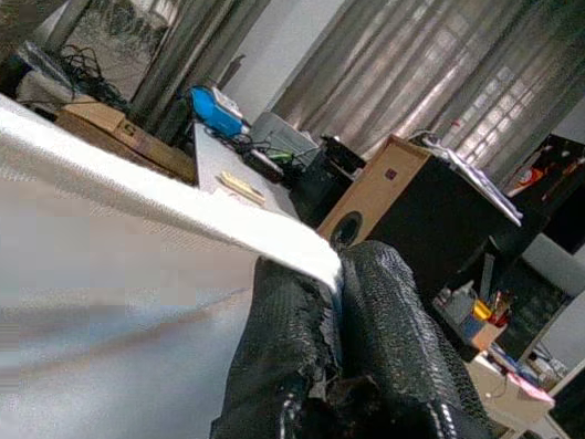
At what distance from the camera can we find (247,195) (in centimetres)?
103.9

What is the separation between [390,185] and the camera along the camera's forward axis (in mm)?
977

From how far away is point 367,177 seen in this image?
107.6cm

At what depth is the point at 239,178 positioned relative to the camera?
1145 mm

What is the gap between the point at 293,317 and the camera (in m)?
0.064

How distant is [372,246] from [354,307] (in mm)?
15

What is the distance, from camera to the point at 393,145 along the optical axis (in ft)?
3.472

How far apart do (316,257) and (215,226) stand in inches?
0.72

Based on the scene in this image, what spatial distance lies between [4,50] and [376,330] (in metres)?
1.496

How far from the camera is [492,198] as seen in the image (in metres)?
0.956

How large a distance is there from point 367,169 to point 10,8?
98.6 centimetres

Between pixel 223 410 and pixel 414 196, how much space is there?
91.9cm

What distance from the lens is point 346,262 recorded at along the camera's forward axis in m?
0.079

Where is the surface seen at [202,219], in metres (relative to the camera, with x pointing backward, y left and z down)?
(-0.073, 0.015, 0.000)

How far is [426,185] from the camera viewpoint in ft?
3.062

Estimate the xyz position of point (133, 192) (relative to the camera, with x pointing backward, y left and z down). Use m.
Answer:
(-0.067, 0.024, -0.004)

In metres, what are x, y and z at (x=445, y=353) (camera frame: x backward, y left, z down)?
(-0.064, -0.022, 0.020)

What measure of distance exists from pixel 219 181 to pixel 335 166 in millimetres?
350
